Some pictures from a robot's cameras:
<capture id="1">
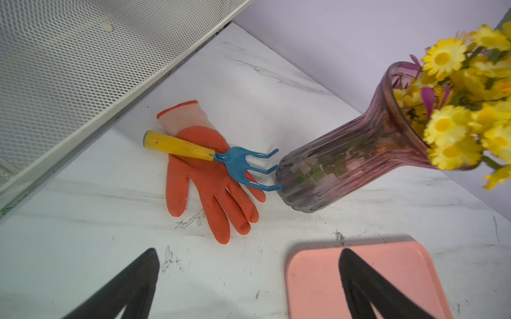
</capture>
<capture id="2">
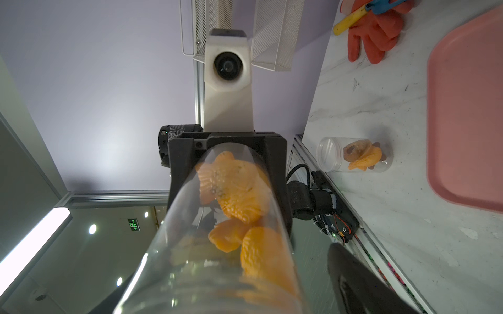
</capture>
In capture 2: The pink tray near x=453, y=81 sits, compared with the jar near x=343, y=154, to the right in the photo.
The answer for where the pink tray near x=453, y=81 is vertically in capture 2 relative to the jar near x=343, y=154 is up.
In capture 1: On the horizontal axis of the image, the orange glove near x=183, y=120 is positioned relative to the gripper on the left.
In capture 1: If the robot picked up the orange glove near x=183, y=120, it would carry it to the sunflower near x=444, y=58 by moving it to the right in the frame.
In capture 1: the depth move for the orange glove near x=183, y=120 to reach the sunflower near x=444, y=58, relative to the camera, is closer
